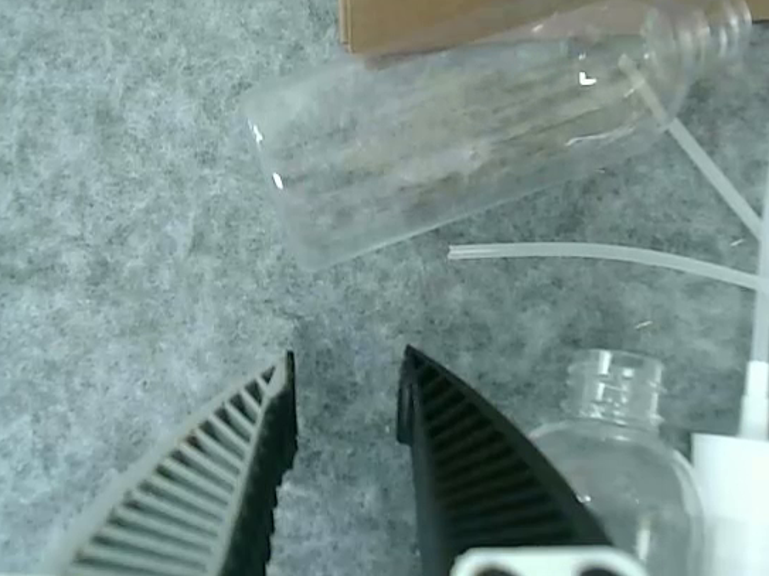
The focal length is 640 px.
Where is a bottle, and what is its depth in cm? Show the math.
Position in the image: (538, 89)
Endpoints: (271, 183), (750, 16)
Size in the image = sqrt((750 - 271)**2 + (183 - 16)**2) = 507 px
True size ~ 13.4 cm
Depth = focal length * true size / size in the image = 640 * 13.4 / 507 = 16.9 cm
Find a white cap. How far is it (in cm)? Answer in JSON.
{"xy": [758, 483], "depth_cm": 13.9}
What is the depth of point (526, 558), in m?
0.078
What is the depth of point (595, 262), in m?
0.170
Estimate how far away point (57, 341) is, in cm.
17.6
